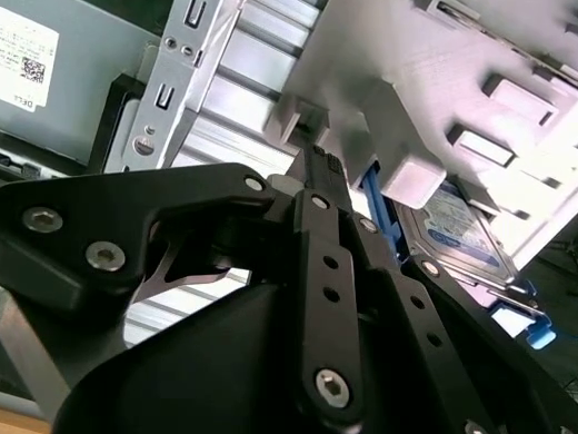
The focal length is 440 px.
**Need to know the nearer one: point column 186, row 89 or point column 448, row 17.**
point column 186, row 89

**Estimate the camera's range to the fixture seen at column 462, row 69. No need to be exact.**
approximately 34 cm

**Is the disk seen at column 462, row 229 nearer the camera than point column 348, row 169, or is it the reverse?**
the disk seen at column 462, row 229

**Estimate how far the disk seen at column 462, row 229 lies from point column 448, row 17 in the physical scene. No need to be exact.**
approximately 15 cm

**From the camera's point of view, which is nearer: point column 567, row 105 or point column 444, row 401?**
point column 444, row 401

